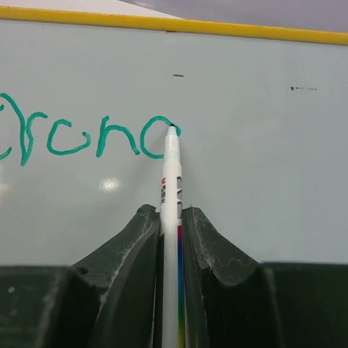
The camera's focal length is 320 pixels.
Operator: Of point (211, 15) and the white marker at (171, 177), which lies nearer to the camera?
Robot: Pretty sure it's the white marker at (171, 177).
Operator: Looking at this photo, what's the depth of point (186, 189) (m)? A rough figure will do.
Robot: It's about 0.19m away.
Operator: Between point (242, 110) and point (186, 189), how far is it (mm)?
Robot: They're about 57mm apart.
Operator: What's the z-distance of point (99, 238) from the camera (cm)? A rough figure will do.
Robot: I'd say 20cm.
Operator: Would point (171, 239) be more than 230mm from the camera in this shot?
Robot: No.
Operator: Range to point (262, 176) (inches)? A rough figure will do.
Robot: 7in or so.
